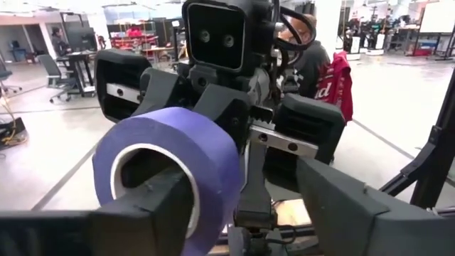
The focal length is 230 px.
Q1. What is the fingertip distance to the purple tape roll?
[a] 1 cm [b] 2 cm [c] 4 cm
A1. [c]

